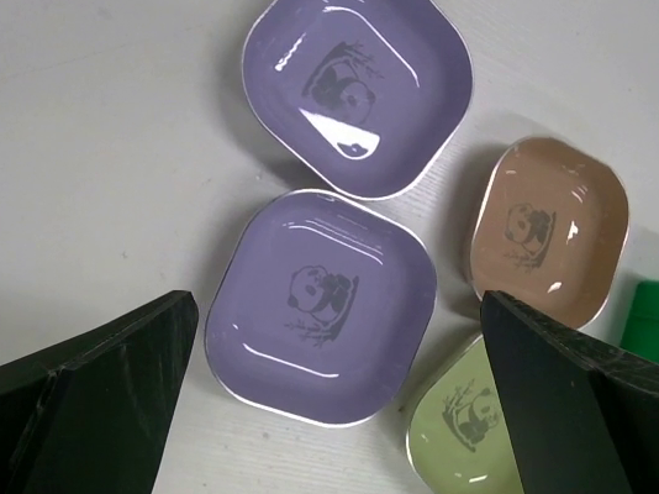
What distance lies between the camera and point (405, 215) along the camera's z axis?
36.3cm

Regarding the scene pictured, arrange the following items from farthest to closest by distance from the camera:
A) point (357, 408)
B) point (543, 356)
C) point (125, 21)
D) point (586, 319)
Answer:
point (586, 319) → point (357, 408) → point (125, 21) → point (543, 356)

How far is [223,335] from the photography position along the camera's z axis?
0.324 metres

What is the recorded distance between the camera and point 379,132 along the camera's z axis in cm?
35.1

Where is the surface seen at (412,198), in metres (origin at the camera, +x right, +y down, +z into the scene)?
(0.063, -0.037, 0.364)

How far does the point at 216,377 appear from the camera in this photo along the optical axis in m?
0.299

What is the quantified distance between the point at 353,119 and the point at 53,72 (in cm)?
18.7

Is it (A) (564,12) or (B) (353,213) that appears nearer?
(B) (353,213)

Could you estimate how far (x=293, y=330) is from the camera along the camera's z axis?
342 millimetres

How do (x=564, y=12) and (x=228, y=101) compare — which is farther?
(x=564, y=12)

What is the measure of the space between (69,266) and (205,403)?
0.123m

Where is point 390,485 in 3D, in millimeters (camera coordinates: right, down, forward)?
(48, 188, 375)

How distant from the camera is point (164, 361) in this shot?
12.9cm

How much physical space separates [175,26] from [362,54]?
125 millimetres

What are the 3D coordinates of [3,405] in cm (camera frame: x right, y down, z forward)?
(-4.8, 2.3, 7.2)

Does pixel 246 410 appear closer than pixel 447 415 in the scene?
Yes

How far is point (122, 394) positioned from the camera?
107 mm

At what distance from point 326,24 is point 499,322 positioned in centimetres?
26.8

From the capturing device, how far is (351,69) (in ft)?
1.118

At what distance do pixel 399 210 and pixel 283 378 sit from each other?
0.148 m

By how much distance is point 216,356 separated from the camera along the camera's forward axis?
31.2 cm

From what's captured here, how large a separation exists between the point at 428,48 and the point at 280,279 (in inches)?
7.69

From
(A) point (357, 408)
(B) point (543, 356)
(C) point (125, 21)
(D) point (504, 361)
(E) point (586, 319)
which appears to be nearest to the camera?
(B) point (543, 356)
